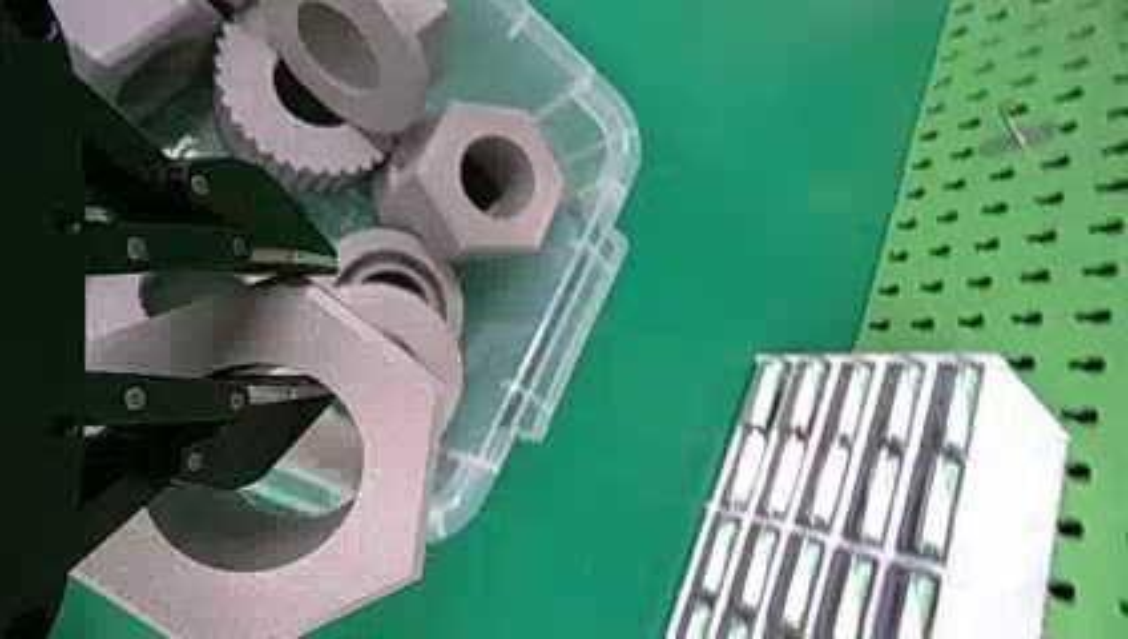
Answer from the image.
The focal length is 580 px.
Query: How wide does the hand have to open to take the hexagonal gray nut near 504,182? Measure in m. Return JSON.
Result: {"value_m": 0.099}
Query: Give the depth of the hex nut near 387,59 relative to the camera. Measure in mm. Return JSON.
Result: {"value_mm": 289}
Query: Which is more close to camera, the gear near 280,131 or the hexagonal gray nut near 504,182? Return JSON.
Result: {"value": "gear"}
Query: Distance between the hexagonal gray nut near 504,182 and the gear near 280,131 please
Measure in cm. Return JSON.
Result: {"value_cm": 13.6}
